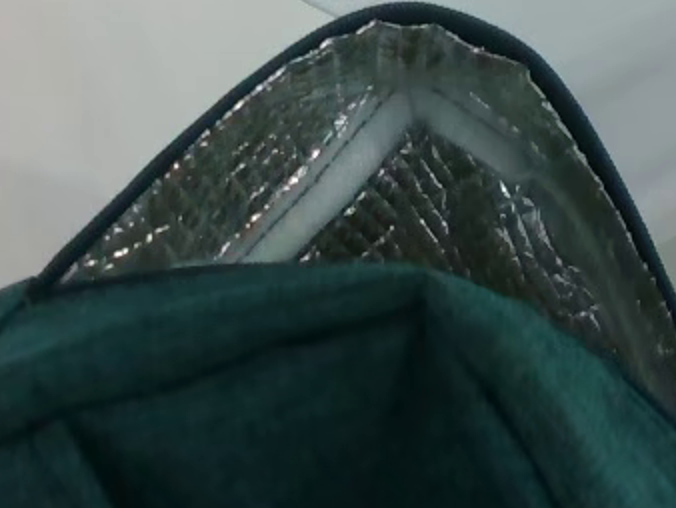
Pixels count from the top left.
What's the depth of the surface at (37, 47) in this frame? 42.6 cm
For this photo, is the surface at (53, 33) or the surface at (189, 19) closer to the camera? The surface at (53, 33)
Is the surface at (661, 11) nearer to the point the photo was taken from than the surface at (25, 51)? No
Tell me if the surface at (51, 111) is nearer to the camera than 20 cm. No
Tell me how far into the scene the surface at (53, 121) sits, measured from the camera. 41.6 cm
